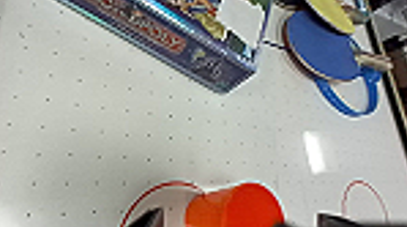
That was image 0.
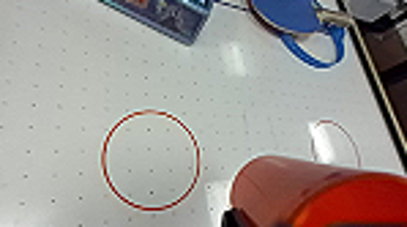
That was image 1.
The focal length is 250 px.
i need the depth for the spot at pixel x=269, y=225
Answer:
104 millimetres
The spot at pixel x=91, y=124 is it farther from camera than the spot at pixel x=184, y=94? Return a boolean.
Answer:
false
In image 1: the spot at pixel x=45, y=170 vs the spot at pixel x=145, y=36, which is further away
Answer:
the spot at pixel x=145, y=36
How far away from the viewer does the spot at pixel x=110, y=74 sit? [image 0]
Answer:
280 millimetres
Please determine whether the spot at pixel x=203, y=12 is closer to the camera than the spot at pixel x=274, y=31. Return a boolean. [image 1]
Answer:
true
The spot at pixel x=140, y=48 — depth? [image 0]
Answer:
309 millimetres
